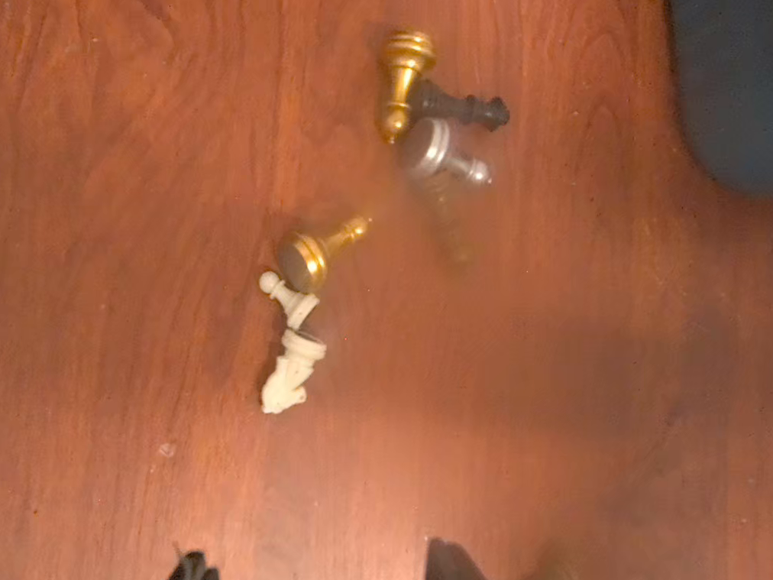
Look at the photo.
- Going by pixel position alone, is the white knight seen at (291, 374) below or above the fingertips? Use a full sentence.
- The white knight seen at (291, 374) appears above the fingertips in the picture.
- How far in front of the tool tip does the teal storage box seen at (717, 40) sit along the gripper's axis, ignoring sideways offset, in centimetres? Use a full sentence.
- In the gripper's forward direction, the gap from the tips to the teal storage box seen at (717, 40) measures 20.1 cm.
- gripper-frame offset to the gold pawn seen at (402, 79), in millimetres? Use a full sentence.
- In the tool frame, the offset from the fingertips to the gold pawn seen at (402, 79) is 32 mm to the right, 54 mm up and 175 mm forward.
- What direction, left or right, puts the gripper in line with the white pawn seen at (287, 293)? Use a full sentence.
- Measured against the claw, the white pawn seen at (287, 293) lies left.
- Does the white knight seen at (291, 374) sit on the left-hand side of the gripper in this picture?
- yes
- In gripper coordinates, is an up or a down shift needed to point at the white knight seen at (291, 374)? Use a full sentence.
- In the gripper's own frame, pointing straight at the white knight seen at (291, 374) requires the gripper to move down.
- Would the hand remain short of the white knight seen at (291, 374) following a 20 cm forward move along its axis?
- no
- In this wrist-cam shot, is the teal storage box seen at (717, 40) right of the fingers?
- yes
